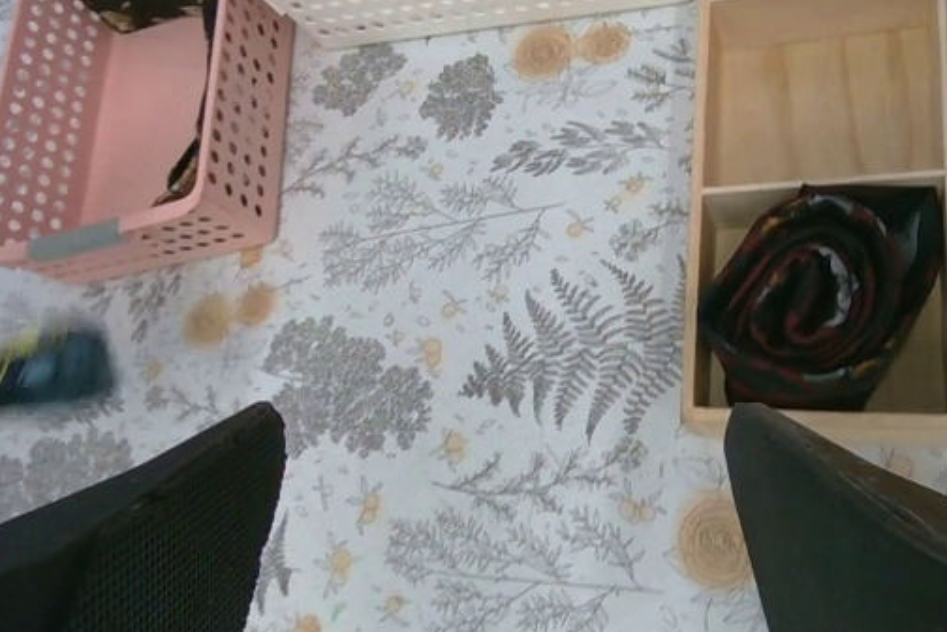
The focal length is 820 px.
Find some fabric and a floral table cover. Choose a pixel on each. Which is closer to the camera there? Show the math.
Fabric: pixel (810, 303), depth ≈ 33.5 cm
Floral table cover: pixel (506, 614), depth ≈ 42.0 cm
Comparison: 33.5 < 42.0
Closer to the camera: fabric
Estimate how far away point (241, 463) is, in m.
0.125
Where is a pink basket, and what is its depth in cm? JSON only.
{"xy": [96, 104], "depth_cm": 66.4}
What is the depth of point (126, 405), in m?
0.564
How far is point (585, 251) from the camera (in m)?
0.464
